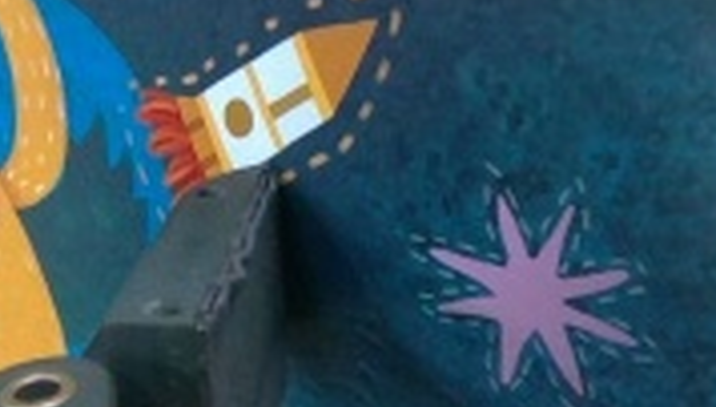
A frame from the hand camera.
What's the camera's distance to the spot at pixel (701, 239)? Use centimetres. Roughly is fine. Answer: 7
Could you estimate how far the cover @ (351, 6) is from the camera? Use centimetres. Roughly is fine. Answer: 8
Tell me how far into the scene the spot at pixel (573, 42) sits, measured from the camera. Use centimetres. Roughly is fine. Answer: 7
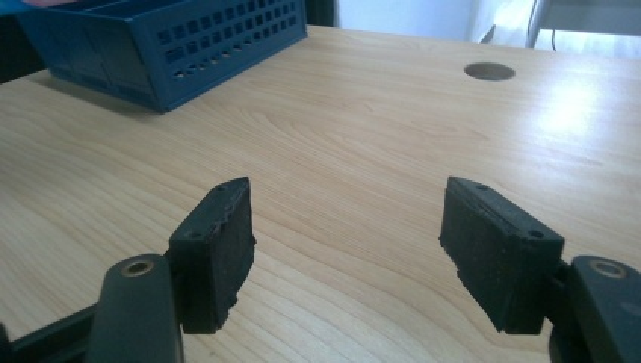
What's the camera's distance to the spot at pixel (83, 269)? Use centimetres. Roughly is fine. Answer: 19
Could you estimate how far the spot at pixel (511, 180) is from the camera? Use centimetres. Roughly is fine. Answer: 22
Tell me how far into the scene the rack @ (174, 46) sits, measured from the camera. Use centimetres. Roughly is fine. Answer: 32
